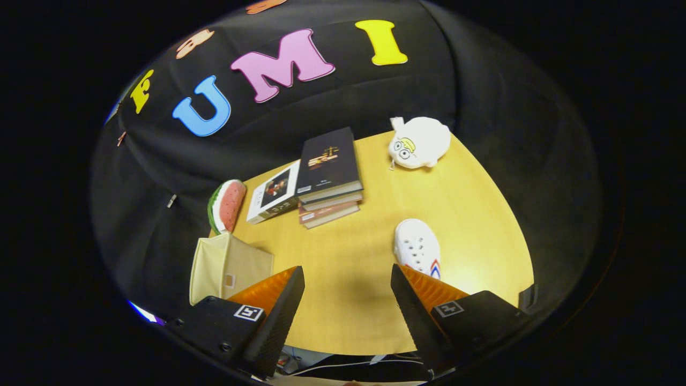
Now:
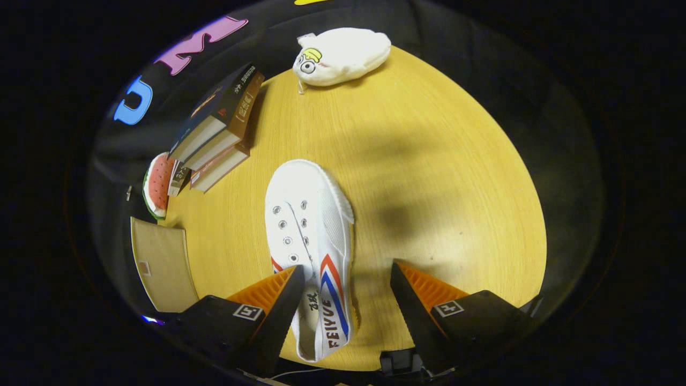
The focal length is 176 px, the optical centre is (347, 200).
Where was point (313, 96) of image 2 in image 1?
[401, 174]
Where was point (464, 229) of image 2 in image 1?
[486, 250]
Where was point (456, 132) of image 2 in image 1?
[482, 204]
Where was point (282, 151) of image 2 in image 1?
[389, 211]
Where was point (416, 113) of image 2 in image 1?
[463, 194]
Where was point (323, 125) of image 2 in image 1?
[415, 198]
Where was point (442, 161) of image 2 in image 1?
[475, 220]
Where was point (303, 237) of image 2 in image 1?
[424, 254]
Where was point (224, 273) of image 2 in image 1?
[330, 289]
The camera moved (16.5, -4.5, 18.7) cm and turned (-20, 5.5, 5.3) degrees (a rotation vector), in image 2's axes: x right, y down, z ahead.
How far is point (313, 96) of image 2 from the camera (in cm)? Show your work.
In image 1: (401, 174)
Lens distortion: too large to triangulate
Depth: about 27.7 cm
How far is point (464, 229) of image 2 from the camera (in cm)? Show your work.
In image 1: (486, 250)
Lens distortion: too large to triangulate
Depth: about 15.6 cm
